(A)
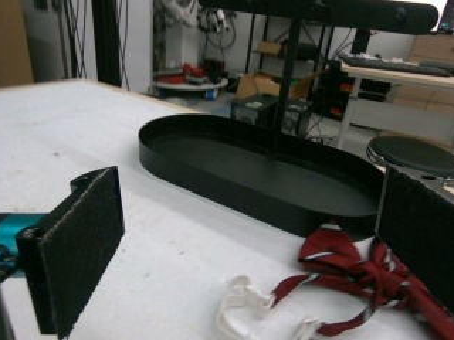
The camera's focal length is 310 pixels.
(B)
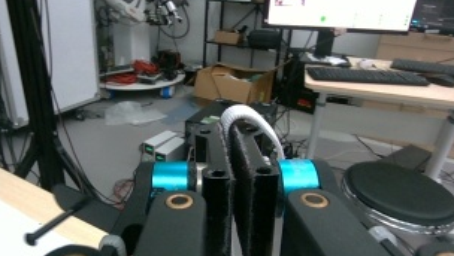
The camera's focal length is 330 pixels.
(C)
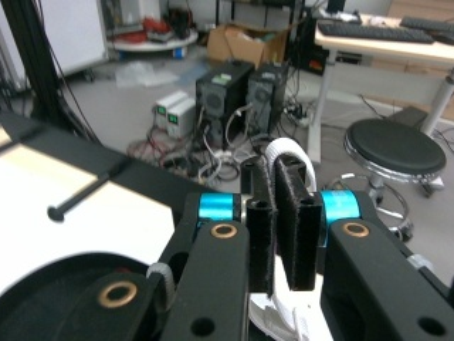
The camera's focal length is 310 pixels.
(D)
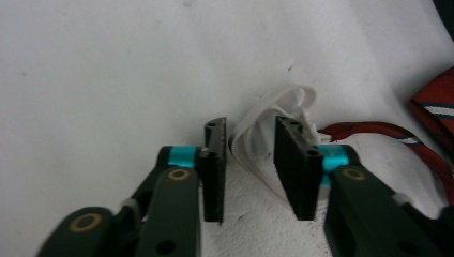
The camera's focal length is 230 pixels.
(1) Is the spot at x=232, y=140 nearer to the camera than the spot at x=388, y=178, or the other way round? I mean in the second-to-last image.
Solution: spot at x=388, y=178
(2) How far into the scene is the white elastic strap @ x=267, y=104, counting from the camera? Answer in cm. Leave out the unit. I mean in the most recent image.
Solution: 10.7
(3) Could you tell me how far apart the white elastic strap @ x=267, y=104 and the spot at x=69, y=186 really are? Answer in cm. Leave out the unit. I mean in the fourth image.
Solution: 9.9
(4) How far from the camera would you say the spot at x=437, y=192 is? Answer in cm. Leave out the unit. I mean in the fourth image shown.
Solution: 11.8
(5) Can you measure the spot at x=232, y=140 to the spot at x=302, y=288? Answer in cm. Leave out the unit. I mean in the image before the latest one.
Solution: 160.3
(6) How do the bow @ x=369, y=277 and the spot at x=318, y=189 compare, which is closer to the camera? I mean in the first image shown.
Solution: bow @ x=369, y=277
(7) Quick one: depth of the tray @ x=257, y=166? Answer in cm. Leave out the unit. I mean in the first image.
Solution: 38.5
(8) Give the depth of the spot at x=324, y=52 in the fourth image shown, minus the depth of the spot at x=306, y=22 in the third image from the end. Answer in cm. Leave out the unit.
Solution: -136.5
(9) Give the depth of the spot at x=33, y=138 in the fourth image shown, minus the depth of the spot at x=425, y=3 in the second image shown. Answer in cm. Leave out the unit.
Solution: -131.0
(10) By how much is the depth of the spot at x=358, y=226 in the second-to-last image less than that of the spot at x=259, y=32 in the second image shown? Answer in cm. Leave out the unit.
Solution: 279.5
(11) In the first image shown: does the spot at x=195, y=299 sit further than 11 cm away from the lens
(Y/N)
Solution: Y.
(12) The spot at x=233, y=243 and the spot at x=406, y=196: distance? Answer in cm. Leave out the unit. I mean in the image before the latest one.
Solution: 162.7
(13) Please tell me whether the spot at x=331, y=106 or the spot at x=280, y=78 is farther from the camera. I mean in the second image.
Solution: spot at x=280, y=78
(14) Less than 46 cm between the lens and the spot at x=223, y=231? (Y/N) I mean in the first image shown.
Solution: Y.
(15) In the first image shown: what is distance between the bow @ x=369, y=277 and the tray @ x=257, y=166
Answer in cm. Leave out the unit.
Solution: 19.7
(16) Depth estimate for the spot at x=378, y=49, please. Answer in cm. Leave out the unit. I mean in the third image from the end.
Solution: 213.8
